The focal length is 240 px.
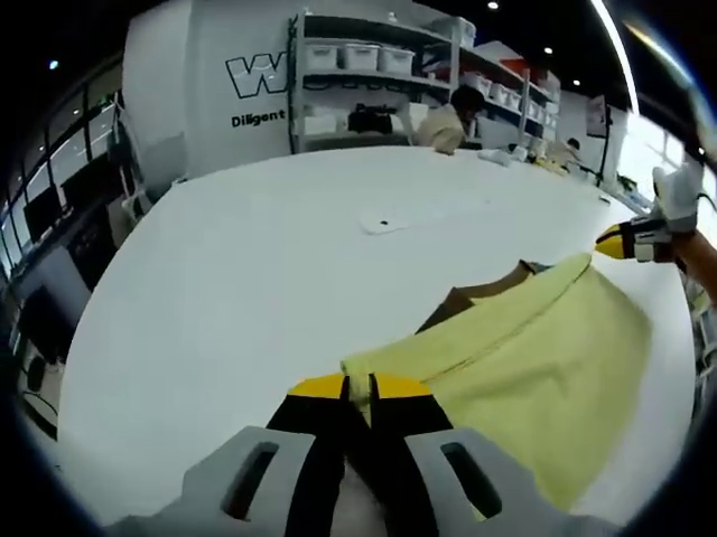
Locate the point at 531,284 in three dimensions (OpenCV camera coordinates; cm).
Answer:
(16.6, 1.6, 19.3)

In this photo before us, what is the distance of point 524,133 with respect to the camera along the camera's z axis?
2.416 m

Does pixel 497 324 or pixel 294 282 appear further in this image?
pixel 294 282

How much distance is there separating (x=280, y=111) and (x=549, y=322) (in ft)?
8.113

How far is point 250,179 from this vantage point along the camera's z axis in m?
0.517

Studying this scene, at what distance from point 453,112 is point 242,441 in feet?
5.631

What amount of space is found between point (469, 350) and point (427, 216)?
23.9 centimetres

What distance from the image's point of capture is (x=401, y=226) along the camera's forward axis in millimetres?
309

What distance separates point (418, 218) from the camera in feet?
1.086

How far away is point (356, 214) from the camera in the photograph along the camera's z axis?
0.340m

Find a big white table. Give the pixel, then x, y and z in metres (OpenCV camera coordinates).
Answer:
(258,269), at (-0.114, 0.001, 0.239)

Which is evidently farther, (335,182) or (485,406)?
(335,182)

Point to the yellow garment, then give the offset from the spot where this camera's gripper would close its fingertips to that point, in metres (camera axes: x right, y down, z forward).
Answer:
(527, 358), offset (0.122, 0.016, 0.011)

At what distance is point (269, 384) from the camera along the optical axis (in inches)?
5.50

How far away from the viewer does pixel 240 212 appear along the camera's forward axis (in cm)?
35.9

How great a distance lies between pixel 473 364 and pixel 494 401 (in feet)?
0.099

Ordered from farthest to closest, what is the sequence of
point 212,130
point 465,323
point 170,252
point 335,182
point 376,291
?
point 212,130 → point 335,182 → point 170,252 → point 376,291 → point 465,323

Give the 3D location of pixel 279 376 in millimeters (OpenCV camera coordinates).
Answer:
(-58, 75, 145)

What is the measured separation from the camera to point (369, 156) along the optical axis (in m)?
0.689
